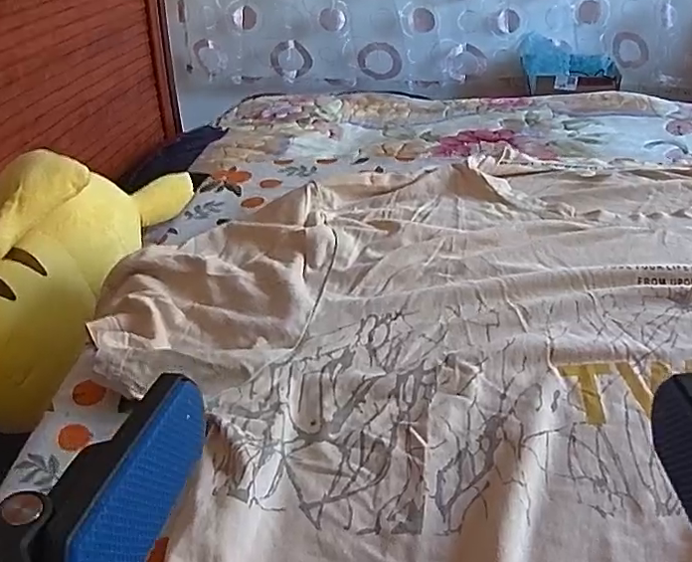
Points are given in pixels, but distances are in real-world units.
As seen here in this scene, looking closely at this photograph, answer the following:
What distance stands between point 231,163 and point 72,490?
1079 millimetres

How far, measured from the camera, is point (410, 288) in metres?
0.375

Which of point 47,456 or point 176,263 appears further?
point 176,263

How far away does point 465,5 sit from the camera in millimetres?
2001

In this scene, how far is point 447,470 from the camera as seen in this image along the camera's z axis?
25.9 centimetres

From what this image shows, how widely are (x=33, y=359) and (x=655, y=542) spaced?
1.901 ft

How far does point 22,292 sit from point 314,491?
0.473 m

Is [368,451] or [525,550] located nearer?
[525,550]

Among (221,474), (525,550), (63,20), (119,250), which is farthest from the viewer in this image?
(63,20)

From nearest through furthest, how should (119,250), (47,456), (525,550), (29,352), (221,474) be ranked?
(525,550) → (221,474) → (47,456) → (29,352) → (119,250)

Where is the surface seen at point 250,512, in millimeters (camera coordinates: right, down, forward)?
(-40, 94, 235)

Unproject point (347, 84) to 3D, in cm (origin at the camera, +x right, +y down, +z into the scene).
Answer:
(-0.4, -72.8, 221.2)

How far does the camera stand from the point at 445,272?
389mm

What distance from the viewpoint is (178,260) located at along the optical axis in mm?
407

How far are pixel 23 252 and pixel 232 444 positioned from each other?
1.599 feet

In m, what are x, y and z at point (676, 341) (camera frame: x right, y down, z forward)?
(0.184, 0.038, 0.310)

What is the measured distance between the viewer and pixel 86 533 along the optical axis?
75 millimetres

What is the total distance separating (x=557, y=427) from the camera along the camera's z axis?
10.65 inches

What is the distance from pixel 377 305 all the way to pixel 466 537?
163 millimetres

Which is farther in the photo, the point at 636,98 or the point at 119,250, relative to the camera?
the point at 636,98

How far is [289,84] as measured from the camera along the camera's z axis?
7.363 ft

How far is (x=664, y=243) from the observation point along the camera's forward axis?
0.394 metres

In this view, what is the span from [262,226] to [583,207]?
0.804 ft
